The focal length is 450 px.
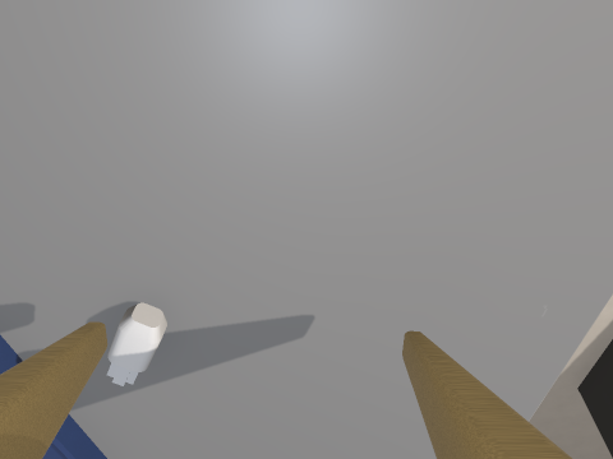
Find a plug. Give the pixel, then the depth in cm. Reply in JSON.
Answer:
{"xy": [136, 342], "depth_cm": 16.5}

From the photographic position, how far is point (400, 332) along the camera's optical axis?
17.3cm

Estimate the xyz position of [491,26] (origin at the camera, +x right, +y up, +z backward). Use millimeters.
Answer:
(45, 49, -111)

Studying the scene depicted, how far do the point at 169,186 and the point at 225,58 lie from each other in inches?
1.81

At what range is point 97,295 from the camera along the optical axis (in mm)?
173

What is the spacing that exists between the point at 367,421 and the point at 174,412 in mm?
92

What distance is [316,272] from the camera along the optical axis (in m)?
0.159

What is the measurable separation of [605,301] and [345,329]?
89mm

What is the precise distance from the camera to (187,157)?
0.446 feet

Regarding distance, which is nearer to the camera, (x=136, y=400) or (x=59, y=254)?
(x=59, y=254)

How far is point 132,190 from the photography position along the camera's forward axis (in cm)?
14.4

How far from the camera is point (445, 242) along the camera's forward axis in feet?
0.487

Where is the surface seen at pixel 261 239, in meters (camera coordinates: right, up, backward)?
(-0.016, -0.003, -0.152)

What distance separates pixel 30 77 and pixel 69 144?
0.85 inches

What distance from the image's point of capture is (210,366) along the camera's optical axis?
19.3cm

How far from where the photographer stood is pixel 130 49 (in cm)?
11.9
